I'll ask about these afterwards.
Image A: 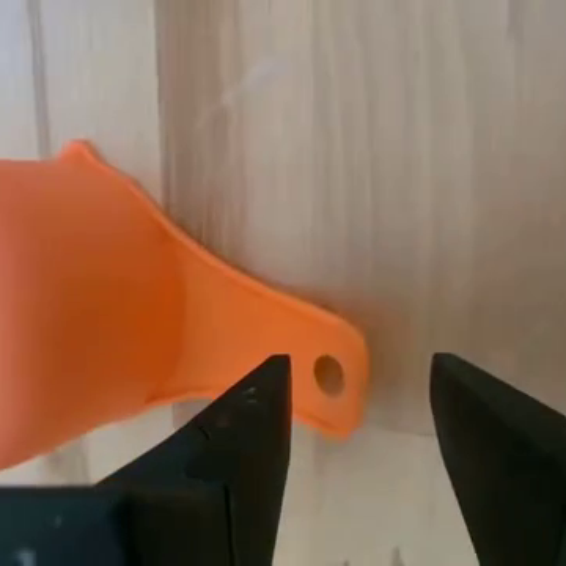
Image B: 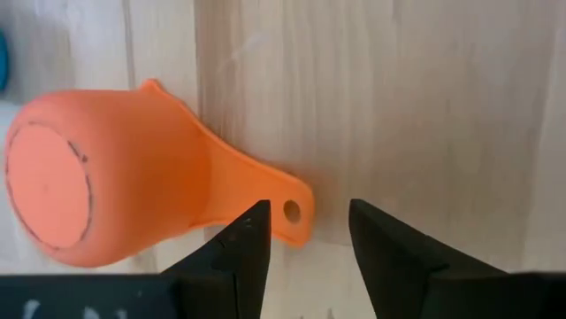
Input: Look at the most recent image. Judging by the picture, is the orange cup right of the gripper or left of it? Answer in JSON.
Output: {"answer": "left"}
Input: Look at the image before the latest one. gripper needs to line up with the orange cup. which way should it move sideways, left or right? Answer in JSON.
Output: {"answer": "left"}
